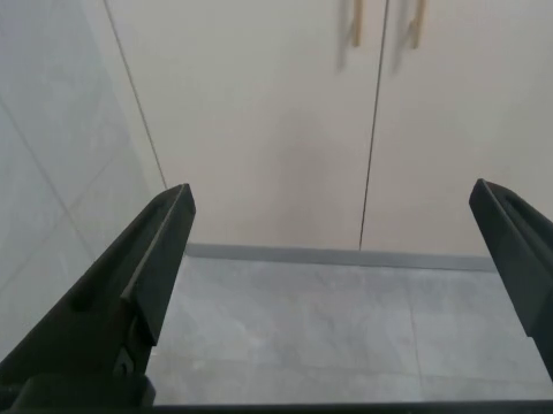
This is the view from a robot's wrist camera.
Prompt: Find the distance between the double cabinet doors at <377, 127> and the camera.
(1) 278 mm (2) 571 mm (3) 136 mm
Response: 2

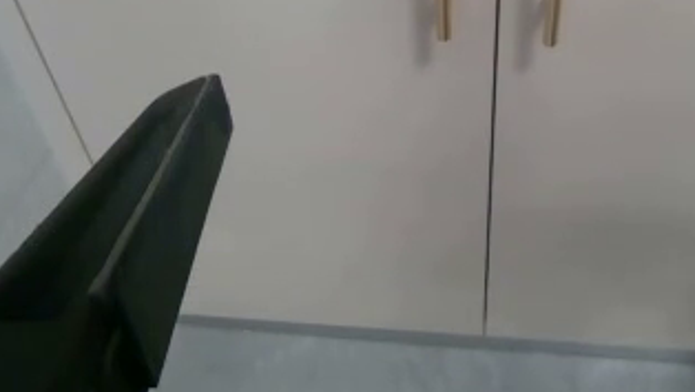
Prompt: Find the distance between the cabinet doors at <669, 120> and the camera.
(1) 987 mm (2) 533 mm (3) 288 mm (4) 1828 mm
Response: 2

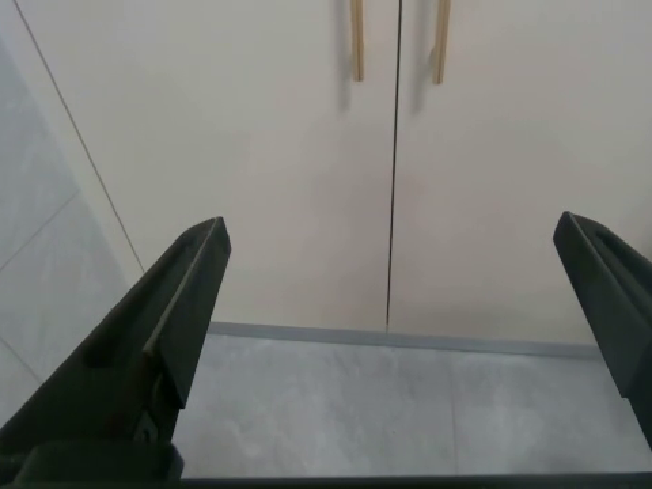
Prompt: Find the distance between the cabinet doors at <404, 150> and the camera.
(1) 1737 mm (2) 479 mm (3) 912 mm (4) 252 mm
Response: 2

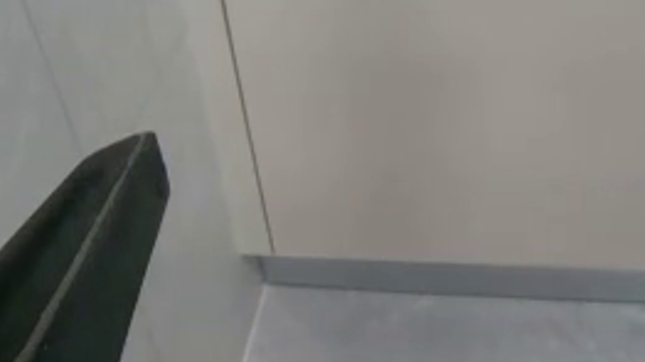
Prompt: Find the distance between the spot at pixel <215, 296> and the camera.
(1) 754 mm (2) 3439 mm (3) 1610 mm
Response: 1

